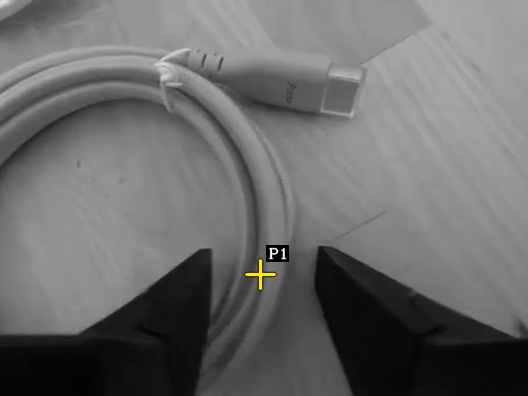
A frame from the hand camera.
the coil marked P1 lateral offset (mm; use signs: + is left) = 3
